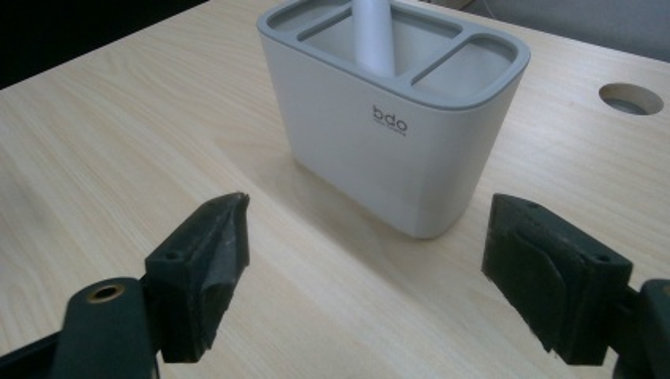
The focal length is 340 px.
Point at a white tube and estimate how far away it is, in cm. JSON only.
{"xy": [373, 35], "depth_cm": 20.0}
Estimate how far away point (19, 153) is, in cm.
31.6
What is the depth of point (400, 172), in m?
0.187
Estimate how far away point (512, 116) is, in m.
0.306
